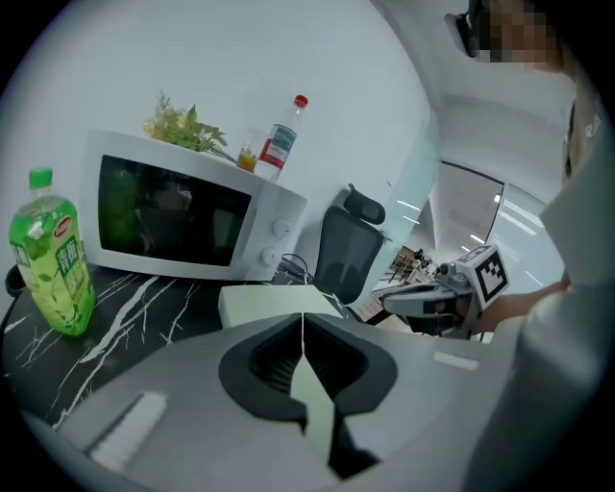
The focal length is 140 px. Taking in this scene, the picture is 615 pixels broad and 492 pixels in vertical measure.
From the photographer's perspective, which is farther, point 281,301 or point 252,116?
point 252,116

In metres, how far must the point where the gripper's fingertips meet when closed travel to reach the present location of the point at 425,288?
0.212

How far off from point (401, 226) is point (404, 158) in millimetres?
742

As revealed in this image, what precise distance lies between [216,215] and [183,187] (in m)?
0.075

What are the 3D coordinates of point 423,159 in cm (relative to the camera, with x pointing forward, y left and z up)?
(115.1, -123.6, 90.7)

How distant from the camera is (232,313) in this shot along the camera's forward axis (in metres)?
0.196

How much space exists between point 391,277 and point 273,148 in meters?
4.638

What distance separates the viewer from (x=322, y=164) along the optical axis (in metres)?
0.693

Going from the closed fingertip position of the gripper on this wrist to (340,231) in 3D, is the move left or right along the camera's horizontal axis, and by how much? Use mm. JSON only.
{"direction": "right", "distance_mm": 178}

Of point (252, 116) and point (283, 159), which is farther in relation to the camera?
point (252, 116)

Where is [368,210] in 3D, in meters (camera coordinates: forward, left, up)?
(0.862, -0.393, 0.213)

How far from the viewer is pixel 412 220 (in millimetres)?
1547

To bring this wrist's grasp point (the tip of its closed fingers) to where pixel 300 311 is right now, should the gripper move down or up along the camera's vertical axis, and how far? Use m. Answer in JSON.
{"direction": "down", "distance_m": 0.083}

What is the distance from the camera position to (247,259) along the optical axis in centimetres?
30.3

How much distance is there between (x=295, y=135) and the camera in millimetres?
294

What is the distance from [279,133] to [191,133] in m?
0.190

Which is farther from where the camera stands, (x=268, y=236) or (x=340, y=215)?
(x=340, y=215)

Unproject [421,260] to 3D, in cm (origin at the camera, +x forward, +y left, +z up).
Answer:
(460.8, -433.4, -61.9)

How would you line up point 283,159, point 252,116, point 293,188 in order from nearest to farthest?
1. point 283,159
2. point 252,116
3. point 293,188

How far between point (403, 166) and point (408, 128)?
343mm

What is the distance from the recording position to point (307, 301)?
320mm

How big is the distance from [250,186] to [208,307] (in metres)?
0.247

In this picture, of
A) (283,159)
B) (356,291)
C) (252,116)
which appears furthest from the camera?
(356,291)

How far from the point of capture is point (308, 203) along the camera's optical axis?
0.767m

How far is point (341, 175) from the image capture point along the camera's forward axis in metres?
0.782

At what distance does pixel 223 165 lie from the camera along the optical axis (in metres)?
0.202

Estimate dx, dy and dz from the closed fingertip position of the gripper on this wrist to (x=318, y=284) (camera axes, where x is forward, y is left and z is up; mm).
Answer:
(424, -38, -100)
